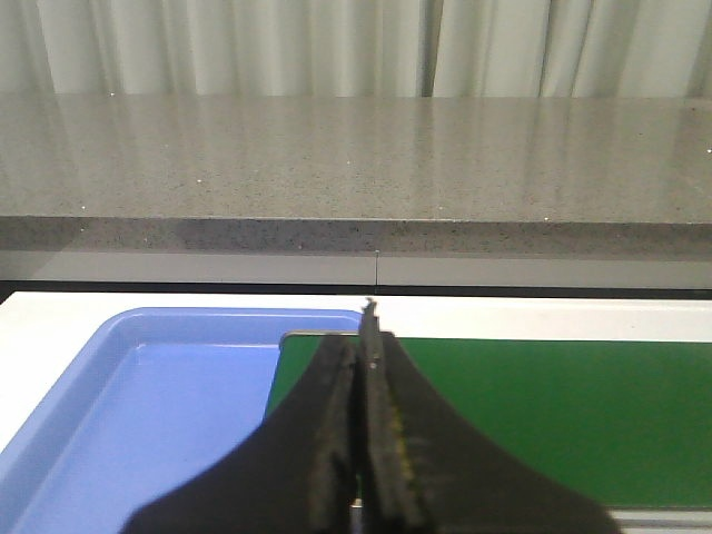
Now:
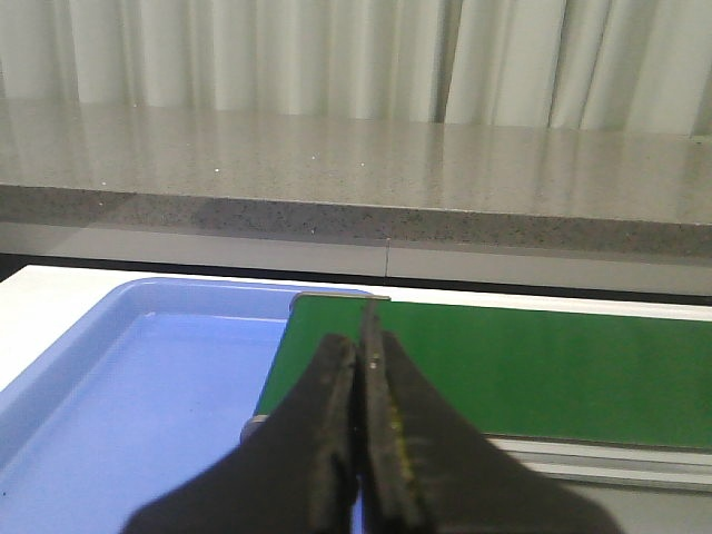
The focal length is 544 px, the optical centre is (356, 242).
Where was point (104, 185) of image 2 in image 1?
[84, 209]
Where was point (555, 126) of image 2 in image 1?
[546, 95]
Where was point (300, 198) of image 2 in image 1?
[286, 214]
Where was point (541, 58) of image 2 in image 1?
[530, 26]
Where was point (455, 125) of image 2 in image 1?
[444, 99]
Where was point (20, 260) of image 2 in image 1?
[8, 287]
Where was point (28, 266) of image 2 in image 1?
[16, 293]
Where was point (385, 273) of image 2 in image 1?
[376, 281]
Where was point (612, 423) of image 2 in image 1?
[601, 478]
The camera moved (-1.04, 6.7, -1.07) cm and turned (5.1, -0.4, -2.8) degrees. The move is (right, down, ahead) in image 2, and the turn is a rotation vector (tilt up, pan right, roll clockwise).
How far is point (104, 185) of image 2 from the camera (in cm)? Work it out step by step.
Match in image 1: (84, 209)
Lens distortion: small
Without the rotation = (84, 209) rotated by (-5.1, 0.4, 2.8) degrees = (90, 244)
Shift in y = 244 - 185 = 59 px
Pixels from centre = 244 - 242 = 2 px
Depth = (focal length * move down - pixels from centre * move ahead) / shift = (544 * 6.7 - 2 * (-1.07)) / 59 = (3644.8 - (-2.14)) / 59 = 3646.94 / 59 = 61.8 cm
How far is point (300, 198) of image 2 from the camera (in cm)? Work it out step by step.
Match in image 1: (286, 214)
Lens distortion: small
Without the rotation = (286, 214) rotated by (-5.1, 0.4, 2.8) degrees = (290, 259)
Shift in y = 259 - 198 = 61 px
Pixels from centre = 259 - 242 = 17 px
Depth = (focal length * move down - pixels from centre * move ahead) / shift = (544 * 6.7 - 17 * (-1.07)) / 61 = (3644.8 - (-18.19)) / 61 = 3662.99 / 61 = 60.0 cm
